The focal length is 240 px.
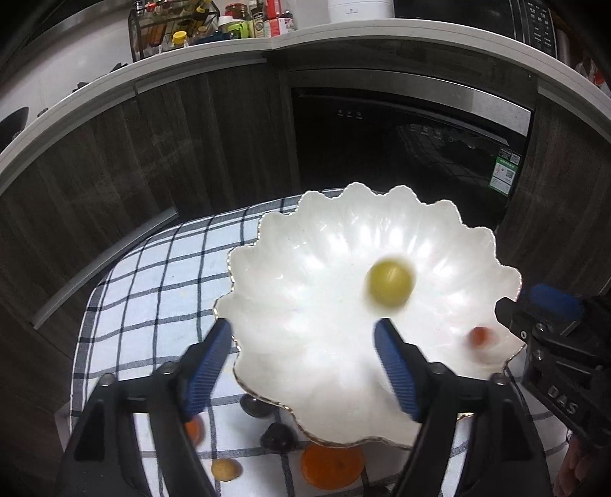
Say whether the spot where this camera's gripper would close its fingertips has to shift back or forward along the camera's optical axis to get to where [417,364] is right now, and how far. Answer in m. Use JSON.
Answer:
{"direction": "back", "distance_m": 0.058}

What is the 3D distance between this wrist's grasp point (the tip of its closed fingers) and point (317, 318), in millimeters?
104

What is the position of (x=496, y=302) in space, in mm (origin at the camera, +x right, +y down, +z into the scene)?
(191, 42, 169)

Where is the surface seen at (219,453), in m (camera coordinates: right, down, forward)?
(-0.071, 0.168, 0.142)

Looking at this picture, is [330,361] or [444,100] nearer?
[330,361]

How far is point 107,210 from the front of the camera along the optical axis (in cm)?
40.2

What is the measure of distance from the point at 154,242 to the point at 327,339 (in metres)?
0.332

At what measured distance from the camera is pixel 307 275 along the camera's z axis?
26.7 cm

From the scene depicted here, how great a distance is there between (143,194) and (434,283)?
60.9cm

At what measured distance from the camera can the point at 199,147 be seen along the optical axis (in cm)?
50.4

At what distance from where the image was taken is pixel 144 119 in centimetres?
36.4

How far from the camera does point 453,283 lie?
22.5cm

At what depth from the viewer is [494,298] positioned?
17.3 centimetres

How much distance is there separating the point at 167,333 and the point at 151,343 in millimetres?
25

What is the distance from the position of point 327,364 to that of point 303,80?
25.18 inches

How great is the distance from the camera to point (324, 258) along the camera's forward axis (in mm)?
280

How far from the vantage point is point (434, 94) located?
0.297m

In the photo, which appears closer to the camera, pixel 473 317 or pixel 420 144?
pixel 473 317

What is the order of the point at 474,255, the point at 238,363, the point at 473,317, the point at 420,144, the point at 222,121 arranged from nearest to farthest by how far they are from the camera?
the point at 238,363
the point at 473,317
the point at 474,255
the point at 420,144
the point at 222,121

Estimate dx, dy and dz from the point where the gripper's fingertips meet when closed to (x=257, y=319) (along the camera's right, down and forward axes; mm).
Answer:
(-39, 19, 74)

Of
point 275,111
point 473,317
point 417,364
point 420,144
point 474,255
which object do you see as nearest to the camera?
point 417,364

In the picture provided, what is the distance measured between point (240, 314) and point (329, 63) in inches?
22.27

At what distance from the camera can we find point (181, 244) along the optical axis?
340 millimetres

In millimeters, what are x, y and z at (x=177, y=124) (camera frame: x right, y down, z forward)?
(-293, -319, 430)

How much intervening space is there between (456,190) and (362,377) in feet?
1.352

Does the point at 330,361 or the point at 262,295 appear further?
the point at 262,295

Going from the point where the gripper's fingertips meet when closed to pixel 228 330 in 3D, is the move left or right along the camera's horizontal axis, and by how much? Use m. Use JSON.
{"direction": "left", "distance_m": 0.035}
